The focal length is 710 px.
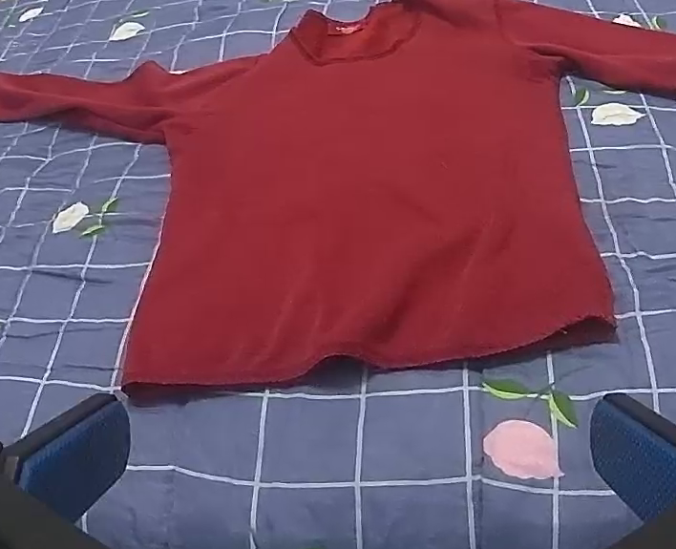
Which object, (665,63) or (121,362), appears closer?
(121,362)

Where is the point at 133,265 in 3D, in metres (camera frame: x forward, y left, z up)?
(0.660, 0.194, 0.007)

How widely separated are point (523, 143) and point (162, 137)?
1.327 ft

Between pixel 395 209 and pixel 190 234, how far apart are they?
194 mm

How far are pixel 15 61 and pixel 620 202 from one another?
3.070 feet

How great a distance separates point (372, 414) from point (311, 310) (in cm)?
10.4

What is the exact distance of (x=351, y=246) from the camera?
603 millimetres

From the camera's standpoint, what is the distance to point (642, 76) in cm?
67.9

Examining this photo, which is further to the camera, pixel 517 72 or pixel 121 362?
pixel 517 72

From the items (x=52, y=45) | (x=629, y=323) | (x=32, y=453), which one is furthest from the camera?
(x=52, y=45)

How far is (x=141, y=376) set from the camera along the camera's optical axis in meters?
0.55

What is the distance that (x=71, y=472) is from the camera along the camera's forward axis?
0.11 meters

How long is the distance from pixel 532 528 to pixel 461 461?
0.216 feet

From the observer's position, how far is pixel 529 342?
1.622 feet

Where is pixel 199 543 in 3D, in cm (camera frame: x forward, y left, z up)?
(46.9, 9.7, -18.9)

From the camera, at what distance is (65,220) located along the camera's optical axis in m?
0.73

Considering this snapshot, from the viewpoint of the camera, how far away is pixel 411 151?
0.67m

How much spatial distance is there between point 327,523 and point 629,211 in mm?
359

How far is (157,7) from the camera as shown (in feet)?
3.46

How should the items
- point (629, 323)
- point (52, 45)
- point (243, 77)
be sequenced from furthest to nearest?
point (52, 45) > point (243, 77) > point (629, 323)

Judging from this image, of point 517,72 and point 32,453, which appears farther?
point 517,72

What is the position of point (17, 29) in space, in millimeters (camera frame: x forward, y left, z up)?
(1122, 572, 426)

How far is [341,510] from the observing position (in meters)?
0.45
